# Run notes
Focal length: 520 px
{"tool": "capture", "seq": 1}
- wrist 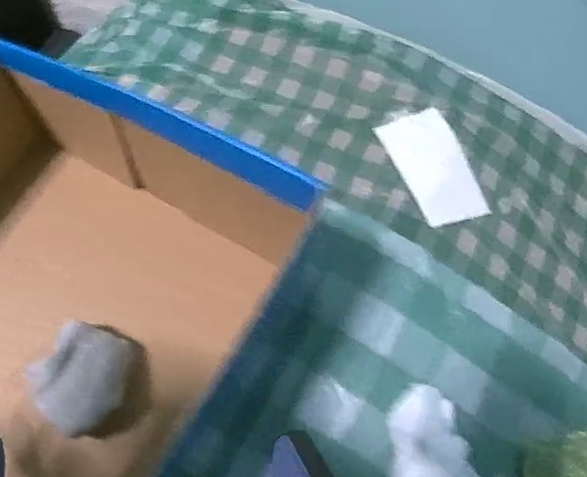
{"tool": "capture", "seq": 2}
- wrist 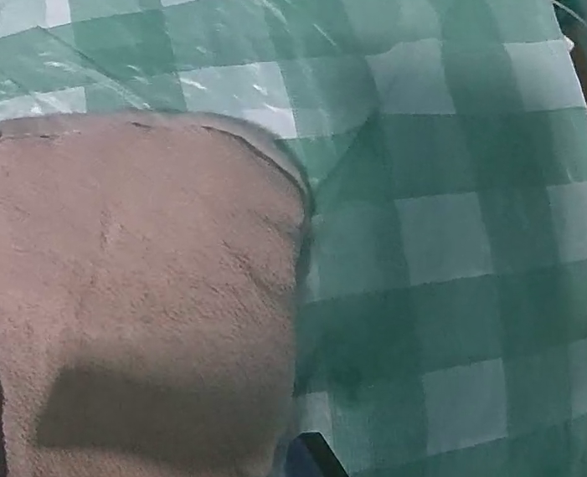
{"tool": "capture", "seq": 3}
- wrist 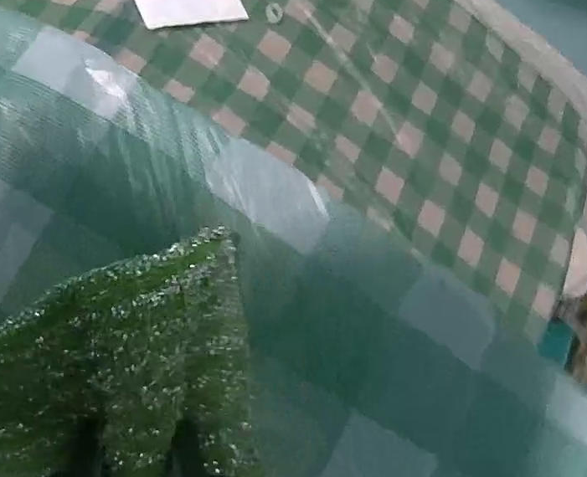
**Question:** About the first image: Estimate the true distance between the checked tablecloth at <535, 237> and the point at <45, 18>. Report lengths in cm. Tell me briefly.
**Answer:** About 111.4 cm apart.

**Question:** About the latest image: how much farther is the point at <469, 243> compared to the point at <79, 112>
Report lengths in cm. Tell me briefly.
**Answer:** Something like 44.3 cm.

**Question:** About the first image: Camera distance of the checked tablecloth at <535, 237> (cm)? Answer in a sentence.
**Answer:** The camera is 74.9 cm from the checked tablecloth at <535, 237>.

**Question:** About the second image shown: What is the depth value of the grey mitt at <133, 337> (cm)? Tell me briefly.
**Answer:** About 14.6 cm from the camera.

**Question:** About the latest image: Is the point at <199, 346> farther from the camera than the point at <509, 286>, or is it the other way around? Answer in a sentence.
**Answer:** I think the point at <509, 286>.

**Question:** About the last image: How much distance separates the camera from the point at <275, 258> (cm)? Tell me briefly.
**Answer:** 14.0 cm, roughly.

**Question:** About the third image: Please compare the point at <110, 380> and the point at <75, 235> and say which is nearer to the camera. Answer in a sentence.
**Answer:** The closer one is the point at <110, 380>.

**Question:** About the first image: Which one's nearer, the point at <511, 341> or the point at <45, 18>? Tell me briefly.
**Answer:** The point at <511, 341>.

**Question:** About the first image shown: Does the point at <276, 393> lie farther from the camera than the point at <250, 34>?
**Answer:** no

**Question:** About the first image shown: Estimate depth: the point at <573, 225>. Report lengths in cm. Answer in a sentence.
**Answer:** It's about 76.3 cm away.

